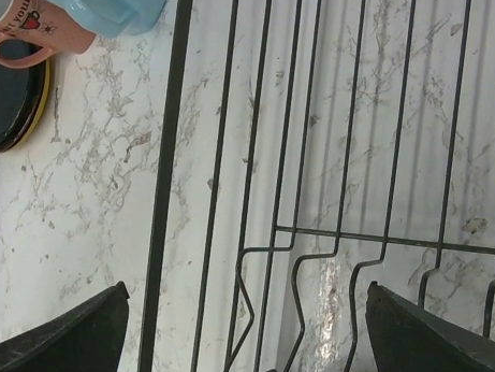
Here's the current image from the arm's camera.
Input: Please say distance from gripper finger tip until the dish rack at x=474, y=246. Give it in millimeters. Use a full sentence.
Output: The gap from the gripper tips to the dish rack at x=474, y=246 is around 165 mm.
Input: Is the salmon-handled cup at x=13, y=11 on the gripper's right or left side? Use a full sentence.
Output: Measured against the claw, the salmon-handled cup at x=13, y=11 lies left.
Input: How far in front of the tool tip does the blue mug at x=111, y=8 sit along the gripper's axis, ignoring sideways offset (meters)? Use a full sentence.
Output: Along the tool axis, the blue mug at x=111, y=8 sits beyond the tool tip by 0.270 m.
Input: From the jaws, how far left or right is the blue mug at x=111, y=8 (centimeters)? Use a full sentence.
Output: The lateral shift required before the jaws line up with the blue mug at x=111, y=8 is 10.7 cm to the left.
